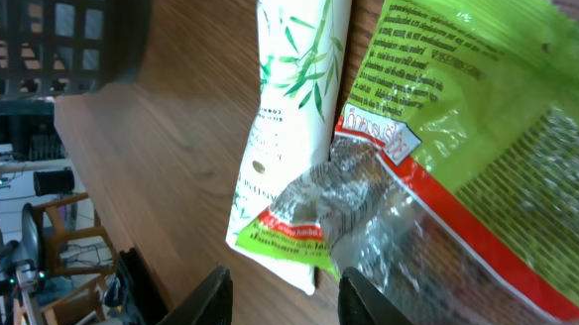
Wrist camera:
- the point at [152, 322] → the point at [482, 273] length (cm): 35.8
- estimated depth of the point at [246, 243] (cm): 17.7
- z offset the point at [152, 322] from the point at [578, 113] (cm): 25.9
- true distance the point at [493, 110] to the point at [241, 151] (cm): 17.3
